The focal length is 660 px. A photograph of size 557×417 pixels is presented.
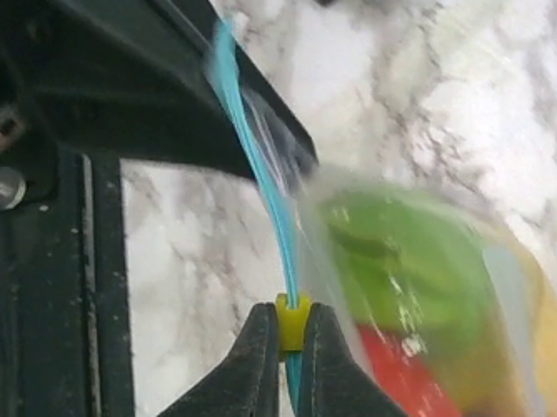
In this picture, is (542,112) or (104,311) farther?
(104,311)

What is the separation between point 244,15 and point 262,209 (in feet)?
0.46

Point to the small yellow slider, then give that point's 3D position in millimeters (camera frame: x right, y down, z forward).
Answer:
(291,324), at (3, 23, 129)

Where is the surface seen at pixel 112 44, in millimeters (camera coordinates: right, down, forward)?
(-44, -43, 178)

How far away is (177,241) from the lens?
1.354ft

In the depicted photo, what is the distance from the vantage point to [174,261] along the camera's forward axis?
40.9 cm

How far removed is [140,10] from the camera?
0.541ft

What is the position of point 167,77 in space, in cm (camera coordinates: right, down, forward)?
(-2.7, -3.3, 16.7)

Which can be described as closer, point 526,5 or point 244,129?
point 244,129

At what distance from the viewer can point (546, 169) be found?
1.231ft

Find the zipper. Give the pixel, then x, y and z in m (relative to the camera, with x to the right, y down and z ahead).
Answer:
(245,147), at (-0.008, -0.015, 0.165)

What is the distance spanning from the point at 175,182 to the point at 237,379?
0.33 m

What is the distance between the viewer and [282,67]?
0.43 meters

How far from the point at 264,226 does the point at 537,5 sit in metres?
0.22

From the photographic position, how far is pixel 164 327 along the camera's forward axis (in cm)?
39.8

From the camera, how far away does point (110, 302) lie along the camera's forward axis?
41.4 centimetres

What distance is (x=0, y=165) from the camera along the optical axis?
1.475 feet

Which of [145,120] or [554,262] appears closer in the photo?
[145,120]

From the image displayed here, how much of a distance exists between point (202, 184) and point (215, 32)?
252 mm
